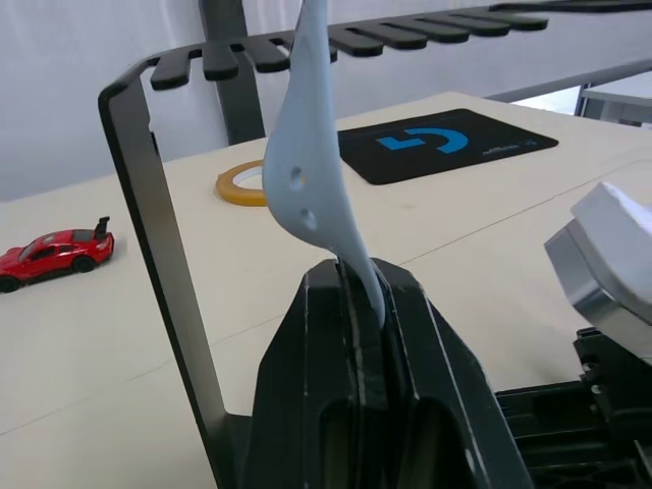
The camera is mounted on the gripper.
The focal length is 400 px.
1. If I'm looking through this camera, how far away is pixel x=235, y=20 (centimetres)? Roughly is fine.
68 centimetres
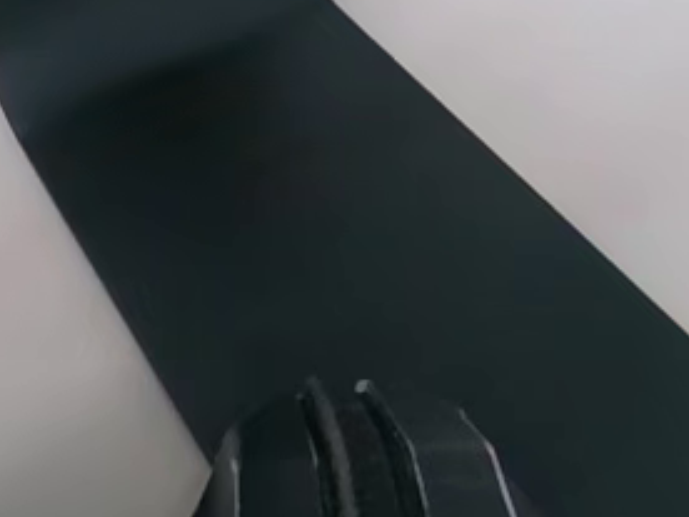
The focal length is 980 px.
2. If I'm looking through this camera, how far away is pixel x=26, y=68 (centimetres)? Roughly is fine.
14 centimetres
